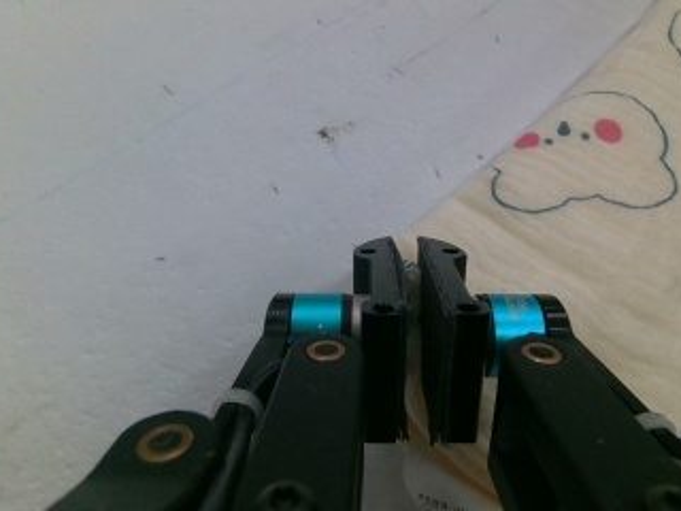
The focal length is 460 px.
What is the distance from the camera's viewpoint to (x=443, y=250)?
0.318 ft

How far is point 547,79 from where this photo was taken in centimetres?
17.3

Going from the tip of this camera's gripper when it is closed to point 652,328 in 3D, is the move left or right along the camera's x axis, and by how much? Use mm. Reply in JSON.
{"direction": "right", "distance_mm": 59}

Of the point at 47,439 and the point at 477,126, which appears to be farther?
the point at 477,126

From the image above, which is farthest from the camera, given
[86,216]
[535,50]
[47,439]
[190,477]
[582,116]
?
[535,50]

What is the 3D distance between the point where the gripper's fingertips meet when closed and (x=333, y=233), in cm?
3.3

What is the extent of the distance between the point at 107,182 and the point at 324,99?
0.08 metres

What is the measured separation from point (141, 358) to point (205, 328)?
1.7cm

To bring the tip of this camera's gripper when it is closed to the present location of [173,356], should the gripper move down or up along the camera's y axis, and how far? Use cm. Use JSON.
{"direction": "down", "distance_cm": 1.8}

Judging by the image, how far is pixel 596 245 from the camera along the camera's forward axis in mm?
122

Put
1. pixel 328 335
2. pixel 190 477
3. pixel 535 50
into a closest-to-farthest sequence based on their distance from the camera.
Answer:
1. pixel 190 477
2. pixel 328 335
3. pixel 535 50

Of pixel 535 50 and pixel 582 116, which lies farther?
pixel 535 50

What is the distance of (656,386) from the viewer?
0.10m

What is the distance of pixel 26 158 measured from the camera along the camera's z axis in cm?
14.6

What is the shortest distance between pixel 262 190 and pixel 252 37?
72 mm

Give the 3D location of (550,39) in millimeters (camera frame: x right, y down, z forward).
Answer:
(85, -88, 184)

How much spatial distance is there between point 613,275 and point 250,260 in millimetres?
97

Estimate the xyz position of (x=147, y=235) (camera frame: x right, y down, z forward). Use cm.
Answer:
(-5.5, -0.6, 13.5)

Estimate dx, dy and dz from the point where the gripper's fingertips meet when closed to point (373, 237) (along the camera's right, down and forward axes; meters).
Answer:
(-0.005, -0.013, 0.025)

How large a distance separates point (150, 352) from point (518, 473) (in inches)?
3.60

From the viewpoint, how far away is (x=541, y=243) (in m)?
0.12

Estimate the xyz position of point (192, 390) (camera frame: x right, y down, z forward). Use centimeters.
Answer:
(-3.6, 3.3, 11.5)

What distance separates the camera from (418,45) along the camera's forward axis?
7.04 inches

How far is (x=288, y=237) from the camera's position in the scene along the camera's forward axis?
0.14 m

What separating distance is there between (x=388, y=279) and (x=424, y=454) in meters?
0.03

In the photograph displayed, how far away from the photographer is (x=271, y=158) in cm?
15.0
